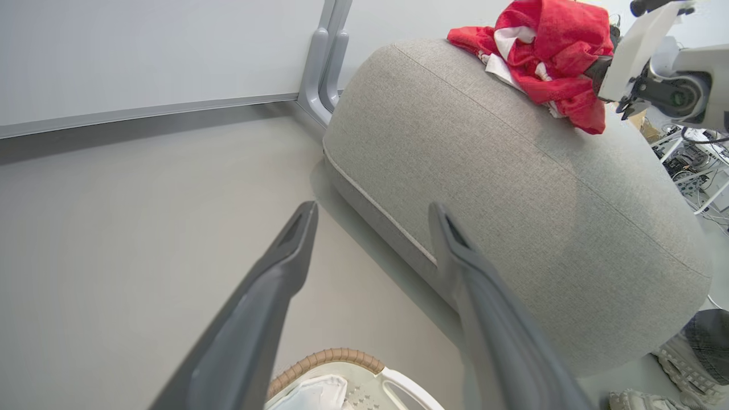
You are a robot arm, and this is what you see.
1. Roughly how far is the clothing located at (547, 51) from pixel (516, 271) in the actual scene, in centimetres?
About 28cm apart.
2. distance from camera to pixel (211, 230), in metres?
Roughly 0.44m.
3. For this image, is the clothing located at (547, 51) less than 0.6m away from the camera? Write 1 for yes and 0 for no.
1
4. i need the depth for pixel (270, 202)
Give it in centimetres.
Maybe 52cm.
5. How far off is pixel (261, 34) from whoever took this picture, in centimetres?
Roughly 51cm.
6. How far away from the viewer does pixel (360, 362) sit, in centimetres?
26cm from the camera.
